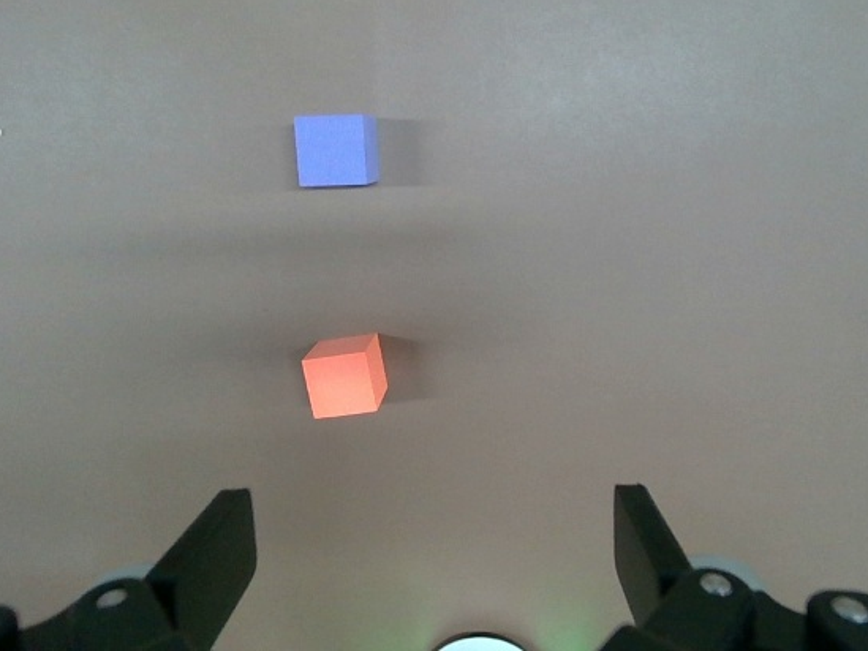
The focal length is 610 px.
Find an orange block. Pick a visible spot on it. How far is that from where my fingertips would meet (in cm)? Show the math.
Where the fingertips would meet: pixel (434, 496), depth ~ 16.4 cm
Orange block: pixel (342, 367), depth ~ 57.0 cm
Ahead = object depth - fingertip depth = 57.0 - 16.4 = 40.6 cm
Right of the fingertips ~ -11.3 cm
Down from the fingertips ~ 2.7 cm
Distance = sqrt(ahead**2 + right**2 + down**2) = sqrt(40.6**2 + (-11.3)**2 + 2.7**2) = 42.2 cm
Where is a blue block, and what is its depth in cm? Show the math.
Location: (335, 146)
Edge pixels: (297, 152), (376, 149)
Size in pixels = sqrt((376 - 297)**2 + (152 - 149)**2) = 79 px
Physical size ~ 6.8 cm
Distance from the camera = focal length * physical size / size in pixels = 610 * 6.8 / 79 = 52.5 cm
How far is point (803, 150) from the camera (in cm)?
57.0
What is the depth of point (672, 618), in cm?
9.6
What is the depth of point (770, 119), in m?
0.564
